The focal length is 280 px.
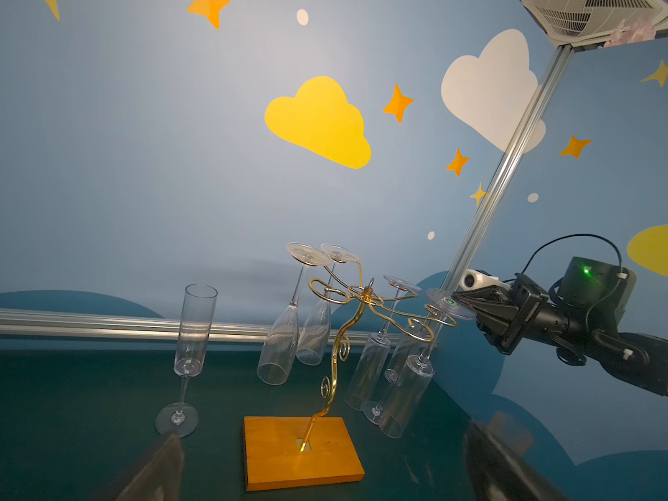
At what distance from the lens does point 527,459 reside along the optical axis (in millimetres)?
678

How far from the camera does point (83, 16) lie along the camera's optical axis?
0.385 meters

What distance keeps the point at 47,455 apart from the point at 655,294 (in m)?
1.053

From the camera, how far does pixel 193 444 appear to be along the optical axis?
1.385 feet

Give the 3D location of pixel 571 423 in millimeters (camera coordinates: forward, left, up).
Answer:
(629, -535, -365)

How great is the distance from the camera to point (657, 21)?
0.639m

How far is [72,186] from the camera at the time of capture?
1.443ft

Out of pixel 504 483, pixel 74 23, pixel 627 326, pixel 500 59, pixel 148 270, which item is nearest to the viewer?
pixel 504 483

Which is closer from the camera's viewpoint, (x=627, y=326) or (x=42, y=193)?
(x=42, y=193)

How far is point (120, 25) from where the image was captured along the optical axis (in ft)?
1.324

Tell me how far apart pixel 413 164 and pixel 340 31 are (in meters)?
0.308

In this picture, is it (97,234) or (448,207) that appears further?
(448,207)

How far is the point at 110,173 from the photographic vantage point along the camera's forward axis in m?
0.456

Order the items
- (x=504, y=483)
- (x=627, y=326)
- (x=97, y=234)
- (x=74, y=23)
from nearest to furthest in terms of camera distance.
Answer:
(x=504, y=483) → (x=74, y=23) → (x=97, y=234) → (x=627, y=326)

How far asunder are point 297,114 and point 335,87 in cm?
9.1

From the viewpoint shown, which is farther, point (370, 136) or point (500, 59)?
point (500, 59)

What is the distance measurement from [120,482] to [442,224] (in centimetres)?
86.3

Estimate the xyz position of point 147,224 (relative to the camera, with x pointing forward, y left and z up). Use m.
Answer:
(0.509, 0.346, 0.043)

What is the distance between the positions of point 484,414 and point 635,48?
87.8 cm

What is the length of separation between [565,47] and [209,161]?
902 mm

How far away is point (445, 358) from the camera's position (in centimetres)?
90.4

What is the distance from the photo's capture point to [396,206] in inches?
29.31

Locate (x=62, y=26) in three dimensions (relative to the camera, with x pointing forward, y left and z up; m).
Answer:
(0.379, 0.358, 0.275)
